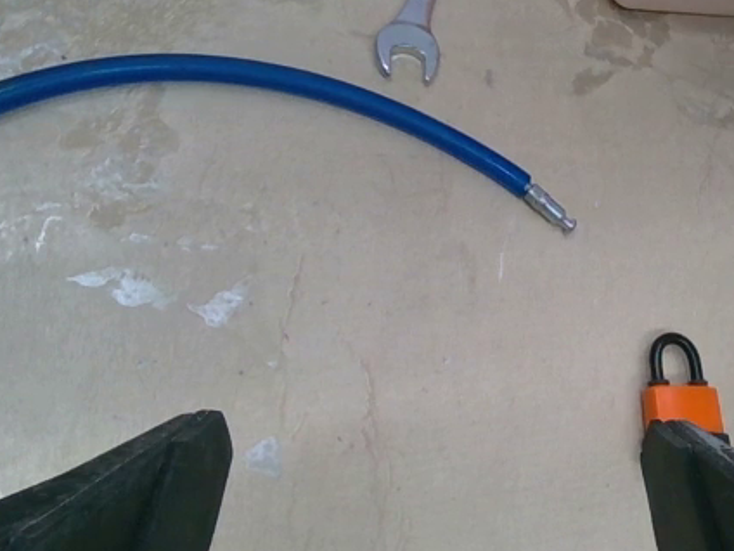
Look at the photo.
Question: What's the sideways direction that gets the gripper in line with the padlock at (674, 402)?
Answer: Right

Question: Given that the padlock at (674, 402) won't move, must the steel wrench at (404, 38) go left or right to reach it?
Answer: Right

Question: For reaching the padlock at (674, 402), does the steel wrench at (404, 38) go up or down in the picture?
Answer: Down

